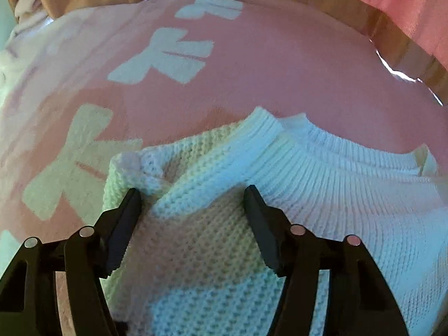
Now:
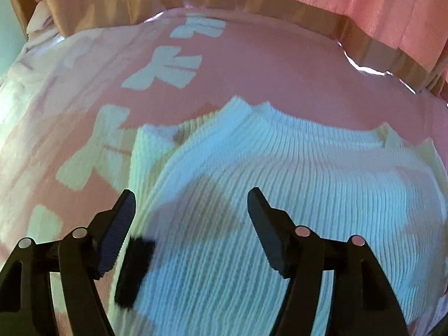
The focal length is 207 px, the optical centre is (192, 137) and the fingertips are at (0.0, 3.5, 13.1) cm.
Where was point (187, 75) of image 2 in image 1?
[193, 66]
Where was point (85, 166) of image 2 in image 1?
[53, 188]
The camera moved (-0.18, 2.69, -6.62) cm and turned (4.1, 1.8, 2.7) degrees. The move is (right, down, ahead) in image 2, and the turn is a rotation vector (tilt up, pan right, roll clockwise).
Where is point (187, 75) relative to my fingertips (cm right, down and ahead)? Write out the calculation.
Same point in image 1: (193, 66)
Lens distortion: small
With the camera's turn undone = (193, 66) rotated by (-4.1, -1.8, -2.7) degrees = (184, 82)
Parallax in y = 82 − 75 = 7 px, too small to triangulate
Estimated depth ≈ 27.6 cm
Right of the camera ≈ -0.7 cm
Down from the camera ≈ -8.6 cm
From the fingertips = (right, down, depth) − fingertips = (-0.7, -8.6, 27.6) − (0.0, 3.5, 13.1) = (-0.7, -12.1, 14.5) cm
Between the fingers? no
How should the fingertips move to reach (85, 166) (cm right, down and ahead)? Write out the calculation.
Same point in image 1: (53, 188)
Lens distortion: too large to triangulate
Estimated depth ≈ 19.7 cm
Right of the camera ≈ -11.4 cm
Down from the camera ≈ 3.0 cm
From the fingertips = (right, down, depth) − fingertips = (-11.4, 3.0, 19.7) − (0.0, 3.5, 13.1) = (-11.4, -0.5, 6.6) cm
Between the fingers? no
